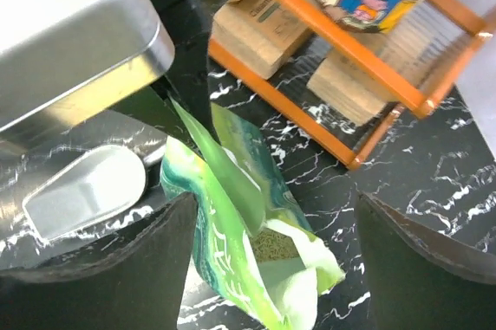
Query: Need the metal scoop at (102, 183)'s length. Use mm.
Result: 136 mm
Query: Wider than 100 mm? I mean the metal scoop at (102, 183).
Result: no
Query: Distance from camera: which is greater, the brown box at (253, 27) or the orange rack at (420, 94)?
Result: the brown box
